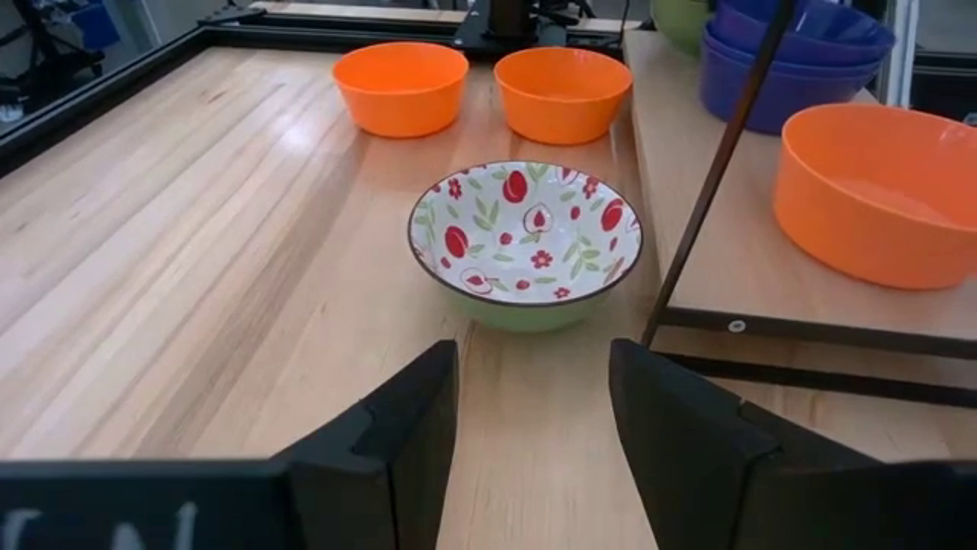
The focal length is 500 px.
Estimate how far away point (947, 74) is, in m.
0.504
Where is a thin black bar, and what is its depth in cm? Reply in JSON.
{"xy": [870, 387], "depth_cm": 25.2}
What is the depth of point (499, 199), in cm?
30.4
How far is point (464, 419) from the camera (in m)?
0.236
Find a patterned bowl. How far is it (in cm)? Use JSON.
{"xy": [524, 229], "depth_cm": 30.9}
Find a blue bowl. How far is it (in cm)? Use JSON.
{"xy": [822, 25], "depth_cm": 36.7}
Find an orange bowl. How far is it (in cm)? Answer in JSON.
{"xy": [565, 84], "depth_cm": 47.2}
